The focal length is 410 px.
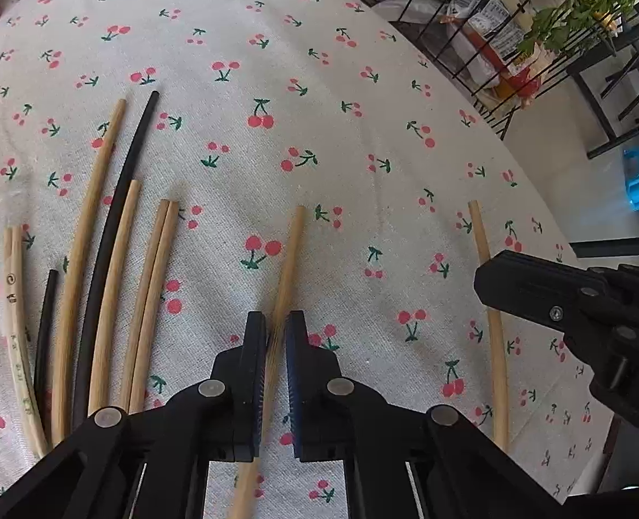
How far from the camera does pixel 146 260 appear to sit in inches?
4.76

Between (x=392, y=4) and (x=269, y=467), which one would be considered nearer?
(x=269, y=467)

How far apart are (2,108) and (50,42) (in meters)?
0.053

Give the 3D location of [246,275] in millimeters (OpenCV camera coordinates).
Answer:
(-29, 7, 134)

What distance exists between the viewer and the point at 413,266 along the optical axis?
0.510 ft

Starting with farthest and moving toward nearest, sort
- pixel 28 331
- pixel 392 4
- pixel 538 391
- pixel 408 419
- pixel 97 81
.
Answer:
pixel 392 4 > pixel 538 391 > pixel 97 81 > pixel 28 331 > pixel 408 419

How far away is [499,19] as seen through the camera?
9.35 inches

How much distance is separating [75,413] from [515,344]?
0.703ft

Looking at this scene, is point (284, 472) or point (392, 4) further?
point (392, 4)

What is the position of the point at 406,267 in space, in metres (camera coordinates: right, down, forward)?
(0.041, 0.004, 0.154)

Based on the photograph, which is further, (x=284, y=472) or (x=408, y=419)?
(x=284, y=472)

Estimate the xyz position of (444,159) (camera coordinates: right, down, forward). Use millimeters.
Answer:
(71, -54, 174)

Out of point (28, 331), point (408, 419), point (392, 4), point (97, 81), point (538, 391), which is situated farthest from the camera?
point (392, 4)

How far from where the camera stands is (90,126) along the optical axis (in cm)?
12.5

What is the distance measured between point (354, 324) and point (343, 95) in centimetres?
11.7

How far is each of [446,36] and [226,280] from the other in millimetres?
354

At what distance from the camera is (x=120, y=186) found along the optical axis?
0.404ft

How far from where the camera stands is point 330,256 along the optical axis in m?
0.145

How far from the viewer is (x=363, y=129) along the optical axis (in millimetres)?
165

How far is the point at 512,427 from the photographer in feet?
0.492

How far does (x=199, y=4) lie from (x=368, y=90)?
0.392ft

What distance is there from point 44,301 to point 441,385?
18.1 cm

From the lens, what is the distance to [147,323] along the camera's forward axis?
11.6cm
